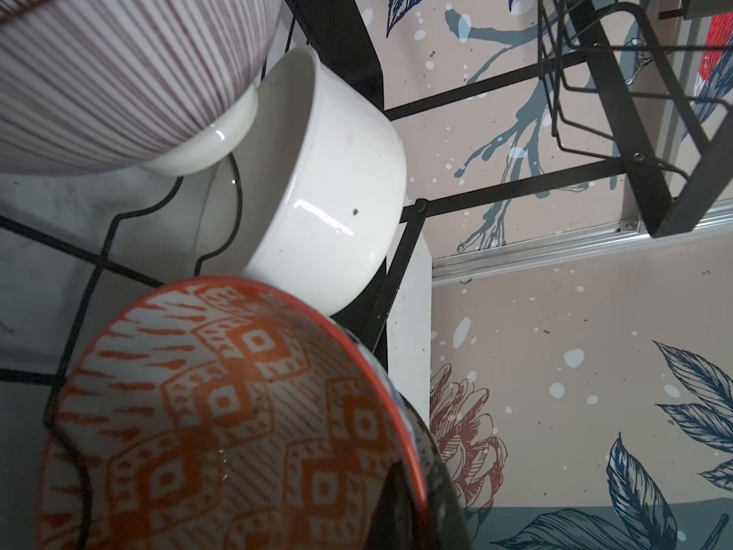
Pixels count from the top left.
Operator: Please compare the spot at pixel (439, 328) and the spot at pixel (258, 506) and say which is nearer to the camera.
Robot: spot at pixel (258, 506)
Operator: How far does the camera sit from the spot at pixel (634, 242)? Measure in cm. Digits only.
Robot: 60.1
Operator: I'm wondering how far the spot at pixel (460, 376) is from the spot at pixel (439, 328). Measure in cm. Digits only.
Robot: 10.9
Operator: Has the spot at pixel (460, 376) got more than 100 cm of space between it and the camera?
Robot: no
